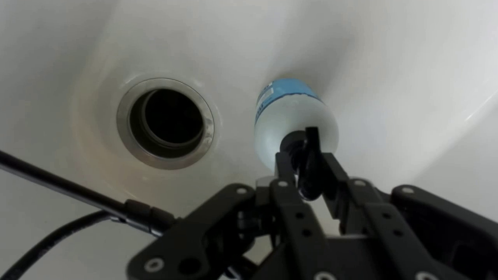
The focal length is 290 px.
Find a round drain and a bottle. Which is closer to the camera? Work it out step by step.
Round drain: pixel (165, 123), depth ≈ 35.1 cm
Bottle: pixel (294, 112), depth ≈ 20.7 cm
Compare the depths: 20.7 < 35.1
Closer: bottle
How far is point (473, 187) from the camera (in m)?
0.324
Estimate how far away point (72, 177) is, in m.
0.359
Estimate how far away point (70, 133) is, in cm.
33.9
